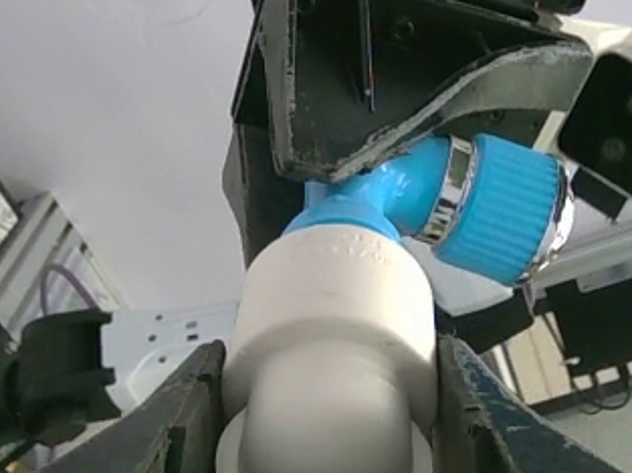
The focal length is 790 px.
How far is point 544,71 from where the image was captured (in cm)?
23.1

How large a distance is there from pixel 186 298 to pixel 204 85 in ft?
0.901

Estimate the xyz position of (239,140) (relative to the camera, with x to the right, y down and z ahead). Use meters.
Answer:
(-0.023, -0.028, 0.236)

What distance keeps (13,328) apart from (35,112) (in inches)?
9.13

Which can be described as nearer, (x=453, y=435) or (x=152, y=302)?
(x=453, y=435)

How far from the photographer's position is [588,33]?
25.6cm

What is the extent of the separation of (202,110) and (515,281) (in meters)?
0.651

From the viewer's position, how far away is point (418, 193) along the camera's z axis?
0.201m

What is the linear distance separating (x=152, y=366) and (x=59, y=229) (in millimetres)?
359

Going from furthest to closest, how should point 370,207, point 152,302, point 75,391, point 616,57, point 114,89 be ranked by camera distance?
point 152,302
point 114,89
point 75,391
point 616,57
point 370,207

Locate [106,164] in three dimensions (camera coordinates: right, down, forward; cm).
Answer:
(-22.5, -7.7, 86.1)

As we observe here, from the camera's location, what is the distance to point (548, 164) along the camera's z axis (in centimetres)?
20.6

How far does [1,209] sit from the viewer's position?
2.590ft

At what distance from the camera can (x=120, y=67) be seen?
800mm

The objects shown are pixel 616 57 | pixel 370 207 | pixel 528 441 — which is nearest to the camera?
pixel 528 441

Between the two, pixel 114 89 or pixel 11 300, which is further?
pixel 114 89

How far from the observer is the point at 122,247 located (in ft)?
3.021

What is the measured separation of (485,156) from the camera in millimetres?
202

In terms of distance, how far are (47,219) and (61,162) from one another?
0.063 metres

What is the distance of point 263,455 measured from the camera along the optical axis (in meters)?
0.114

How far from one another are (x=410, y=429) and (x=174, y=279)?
0.845m

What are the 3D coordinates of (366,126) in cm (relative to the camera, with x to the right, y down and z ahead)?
(1.2, -2.6, 18.9)
